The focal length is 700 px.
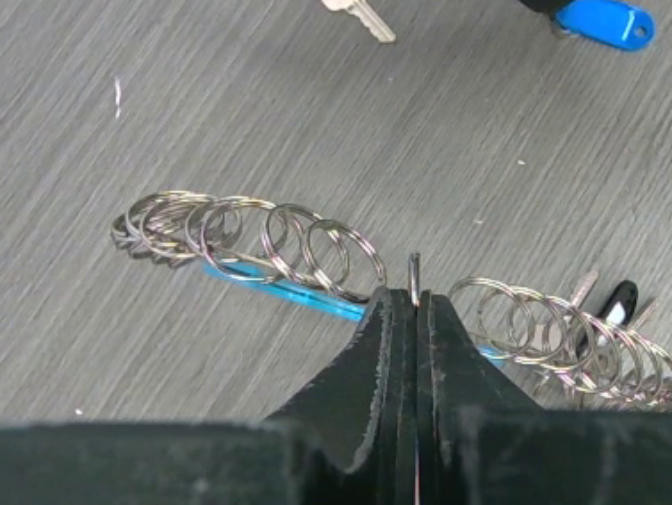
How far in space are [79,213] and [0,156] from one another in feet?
0.195

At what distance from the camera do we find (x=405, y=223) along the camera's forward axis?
0.326 meters

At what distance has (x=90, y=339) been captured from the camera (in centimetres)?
35.7

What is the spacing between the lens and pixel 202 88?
1.209 ft

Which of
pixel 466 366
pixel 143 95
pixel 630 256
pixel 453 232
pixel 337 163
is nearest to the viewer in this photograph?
pixel 466 366

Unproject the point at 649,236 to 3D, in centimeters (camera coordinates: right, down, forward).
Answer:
(13.9, -0.7, 29.6)

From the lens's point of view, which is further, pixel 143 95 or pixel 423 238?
pixel 143 95

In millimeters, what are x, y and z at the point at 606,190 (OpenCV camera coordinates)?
(123, -28, 304)

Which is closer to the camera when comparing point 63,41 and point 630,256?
point 630,256

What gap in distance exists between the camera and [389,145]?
0.336 metres

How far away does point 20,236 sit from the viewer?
0.379 metres

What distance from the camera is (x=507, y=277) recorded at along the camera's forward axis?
309mm

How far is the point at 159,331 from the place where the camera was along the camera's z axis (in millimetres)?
348

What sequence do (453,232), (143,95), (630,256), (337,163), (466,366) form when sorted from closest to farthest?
(466,366)
(630,256)
(453,232)
(337,163)
(143,95)

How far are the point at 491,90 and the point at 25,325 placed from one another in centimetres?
25.5

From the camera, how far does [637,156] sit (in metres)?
0.303

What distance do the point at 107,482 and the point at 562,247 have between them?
0.961 feet

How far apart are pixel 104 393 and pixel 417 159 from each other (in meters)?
0.185

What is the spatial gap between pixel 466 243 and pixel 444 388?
0.234 m

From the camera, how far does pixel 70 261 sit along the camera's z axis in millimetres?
368

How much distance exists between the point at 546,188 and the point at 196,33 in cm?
20.1

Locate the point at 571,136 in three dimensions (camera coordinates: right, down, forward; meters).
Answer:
(0.109, -0.054, 0.313)

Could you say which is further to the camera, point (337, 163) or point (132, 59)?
point (132, 59)
